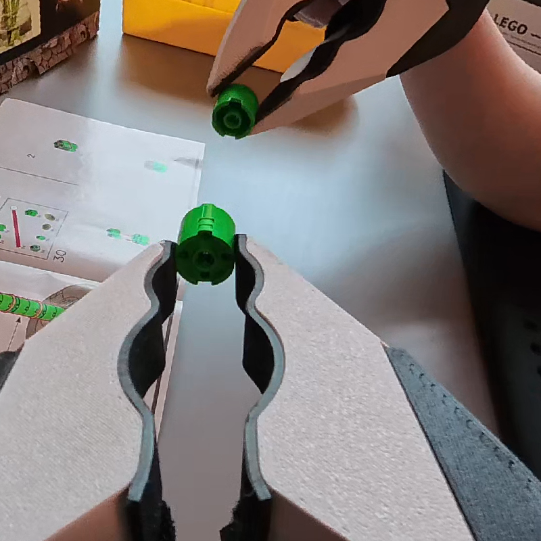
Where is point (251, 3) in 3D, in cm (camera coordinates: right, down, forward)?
(-0.9, -9.6, 20.3)

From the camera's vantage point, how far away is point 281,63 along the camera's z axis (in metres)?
0.62

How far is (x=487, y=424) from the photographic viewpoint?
35.8 centimetres

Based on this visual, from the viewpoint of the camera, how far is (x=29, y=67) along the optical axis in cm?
47.3

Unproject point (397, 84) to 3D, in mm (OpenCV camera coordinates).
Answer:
(147, -225, 706)

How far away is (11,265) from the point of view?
31.5 cm

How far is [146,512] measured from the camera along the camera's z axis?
7.2 cm

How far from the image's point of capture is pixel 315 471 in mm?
73

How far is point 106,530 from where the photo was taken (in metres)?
0.07

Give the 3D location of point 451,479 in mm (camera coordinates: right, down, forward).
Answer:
(23, 28, 74)

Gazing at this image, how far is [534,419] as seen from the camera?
13.63 inches

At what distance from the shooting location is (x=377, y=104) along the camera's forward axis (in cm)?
65.1
